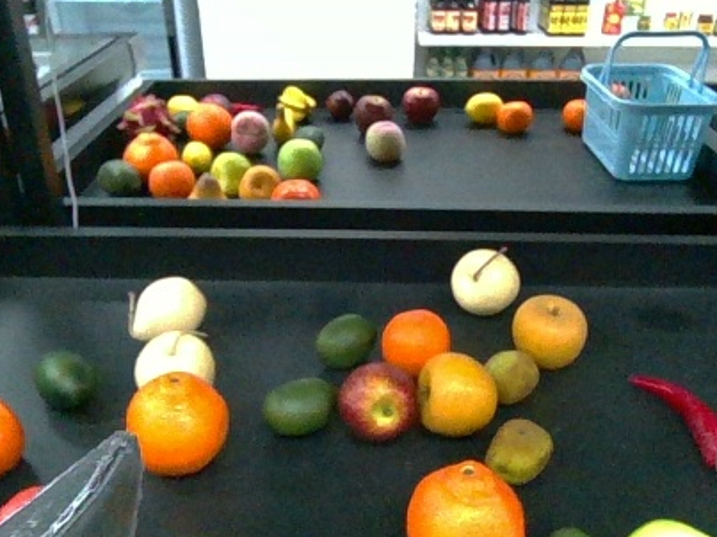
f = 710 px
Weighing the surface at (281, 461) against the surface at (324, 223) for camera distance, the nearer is the surface at (281, 461).
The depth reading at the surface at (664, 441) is 70.1 cm.
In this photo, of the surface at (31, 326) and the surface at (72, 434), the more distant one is the surface at (31, 326).
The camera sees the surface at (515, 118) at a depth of 151.5 cm.
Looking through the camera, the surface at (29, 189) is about 103.2 cm away.
